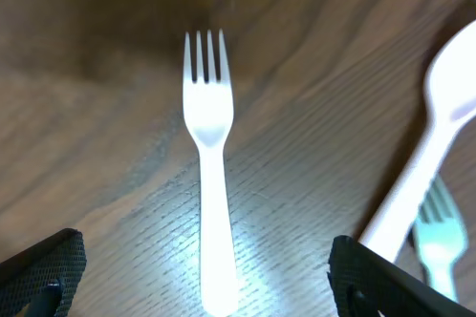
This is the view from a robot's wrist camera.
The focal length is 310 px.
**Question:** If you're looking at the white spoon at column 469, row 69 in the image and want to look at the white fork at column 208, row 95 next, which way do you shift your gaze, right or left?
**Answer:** Left.

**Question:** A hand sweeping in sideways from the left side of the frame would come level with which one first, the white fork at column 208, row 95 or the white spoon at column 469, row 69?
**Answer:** The white fork.

